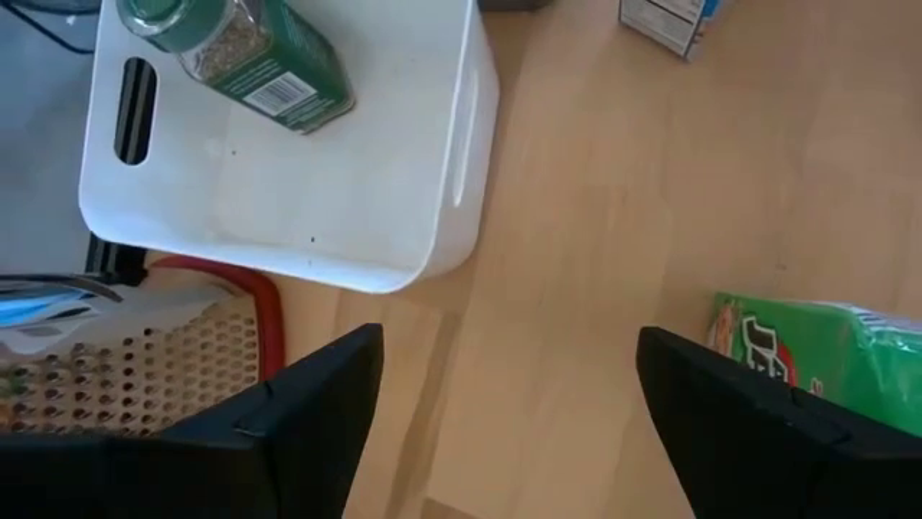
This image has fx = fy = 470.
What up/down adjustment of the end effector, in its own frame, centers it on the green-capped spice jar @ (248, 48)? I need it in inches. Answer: In the gripper's own frame, the vertical correction needed to align with the green-capped spice jar @ (248, 48) is 2.9 inches up.
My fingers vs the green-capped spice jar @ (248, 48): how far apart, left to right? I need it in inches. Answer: The sideways correction needed to align the end effector with the green-capped spice jar @ (248, 48) is 4.1 inches left.
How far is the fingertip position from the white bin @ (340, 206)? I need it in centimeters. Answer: Measured from the fingertips, the white bin @ (340, 206) is 19.5 centimeters away.
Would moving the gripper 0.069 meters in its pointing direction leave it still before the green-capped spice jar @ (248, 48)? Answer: yes
